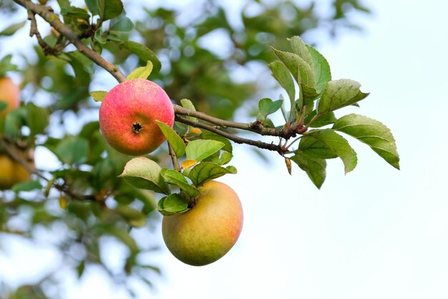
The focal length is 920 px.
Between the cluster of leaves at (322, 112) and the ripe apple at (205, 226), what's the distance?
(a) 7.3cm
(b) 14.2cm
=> b
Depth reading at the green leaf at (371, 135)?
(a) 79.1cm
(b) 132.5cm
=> a
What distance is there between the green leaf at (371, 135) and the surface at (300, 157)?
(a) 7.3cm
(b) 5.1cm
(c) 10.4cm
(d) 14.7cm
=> a
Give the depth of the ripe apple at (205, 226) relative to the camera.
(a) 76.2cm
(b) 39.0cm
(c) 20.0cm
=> a
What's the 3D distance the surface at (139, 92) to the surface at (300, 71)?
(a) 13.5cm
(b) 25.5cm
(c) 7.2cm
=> a
